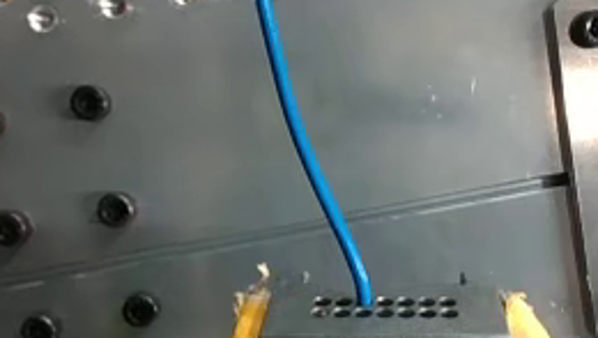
What distance separates the grey connector at (378, 334) from the camera? [m]
0.109

What is the distance between the spot at pixel (104, 300) and the grey connector at (378, 334), measured point to point? [m]
0.121

Next: the spot at pixel (300, 309) or the spot at pixel (318, 58), which is closer to the camera?
spot at pixel (300, 309)

How far would I have to move to get from the spot at pixel (548, 332) to the spot at pixel (300, 309) in a straight line? [m]
0.114

